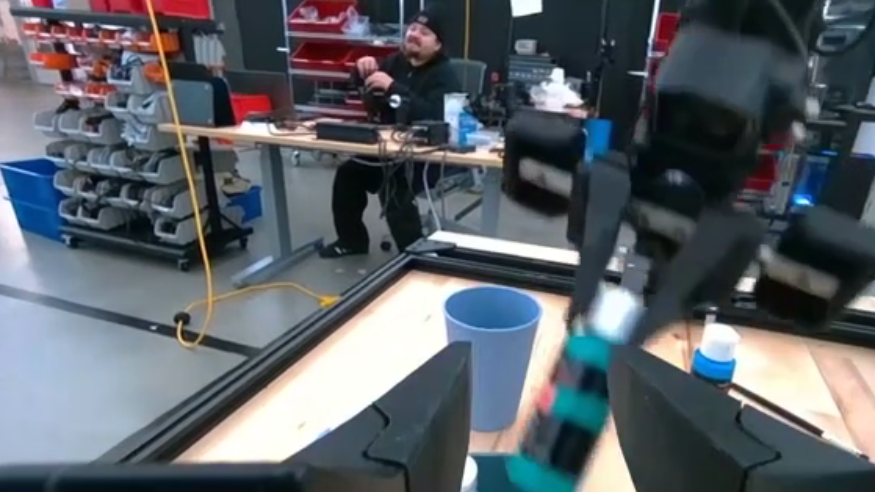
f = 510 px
The fingertips would draw level with the blue cup at [490, 314] after a forward move of 31.2 cm.
In the gripper's forward direction, the gap from the tips to the white cap at [720, 339] measures 26.8 cm.
Lining my fingers up with the white cap at [720, 339] takes a sideways move of 16.8 cm to the right.
For the fingers to line up with the blue cup at [490, 314], the hand should shift 1.7 cm to the left.
